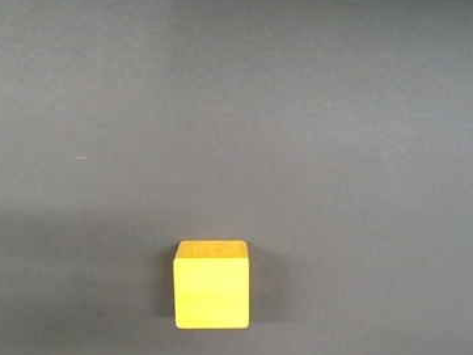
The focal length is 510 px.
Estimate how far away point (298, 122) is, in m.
0.36
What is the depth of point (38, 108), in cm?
36.7
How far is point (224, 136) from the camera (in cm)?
36.8
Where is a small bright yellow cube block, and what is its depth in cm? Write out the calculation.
Location: (208, 267)
Edges: (210, 242), (212, 328)
Size in the image = sqrt((212 - 210)^2 + (328 - 242)^2) = 86 px
Actual size ≈ 6.2 cm
Distance = focal length * actual size / size in the image = 510 * 6.2 / 86 = 36.8 cm
